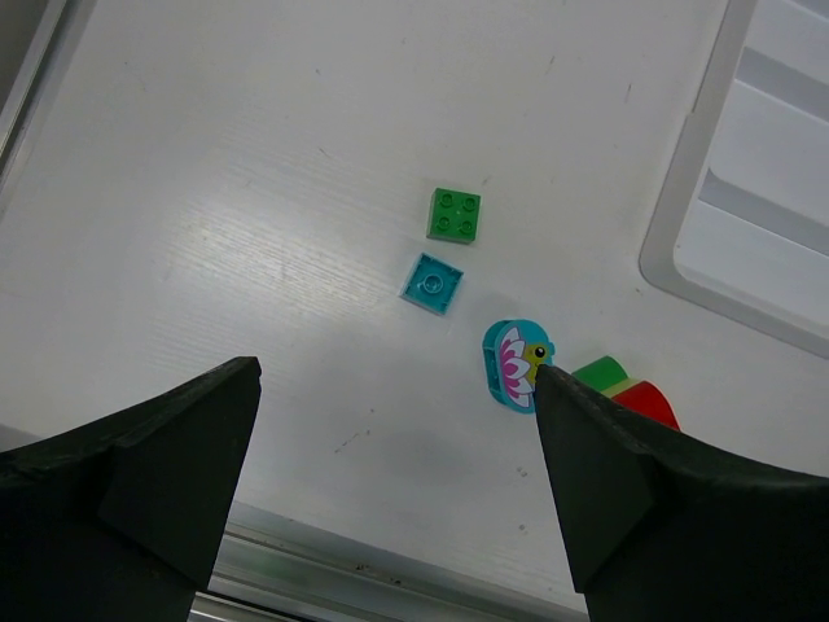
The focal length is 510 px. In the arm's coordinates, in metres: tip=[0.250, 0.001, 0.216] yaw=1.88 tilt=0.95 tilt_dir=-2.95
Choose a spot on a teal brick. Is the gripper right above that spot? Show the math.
Teal brick: pixel (430, 284)
Spot straight below the gripper: (361, 355)
Offset right in the picture ≈ 0.046 m
Offset up in the picture ≈ 0.049 m
Picture right, in the arm's axes = (cos(yaw), sin(yaw)) = (cos(1.88), sin(1.88)) = (-0.304, 0.953)
Picture up, in the arm's axes = (-sin(yaw), cos(yaw)) = (-0.953, -0.304)
Move = offset right * picture right + offset up * picture up = 0.046 * (-0.304, 0.953) + 0.049 * (-0.953, -0.304) = (-0.061, 0.029) m
Goal = tip + move = (0.250, 0.001) + (-0.061, 0.029) = (0.189, 0.030) m
Length of the move = sqrt((-0.061)^2 + 0.029^2) = 0.068 m
Lined up (within 0.02 m)? 0.068 >= 0.02, so no
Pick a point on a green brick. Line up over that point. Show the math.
Green brick: pixel (454, 215)
Spot straight below the gripper: (361, 355)
Offset right in the picture ≈ 0.061 m
Offset up in the picture ≈ 0.095 m
Picture right, in the arm's axes = (cos(yaw), sin(yaw)) = (cos(1.88), sin(1.88)) = (-0.304, 0.953)
Picture up, in the arm's axes = (-sin(yaw), cos(yaw)) = (-0.953, -0.304)
Move = offset right * picture right + offset up * picture up = 0.061 * (-0.304, 0.953) + 0.095 * (-0.953, -0.304) = (-0.109, 0.029) m
Goal = tip + move = (0.250, 0.001) + (-0.109, 0.029) = (0.141, 0.030) m
Length of the move = sqrt((-0.109)^2 + 0.029^2) = 0.113 m
Lined up before the move (within 0.02 m)? 0.113 >= 0.02, so no
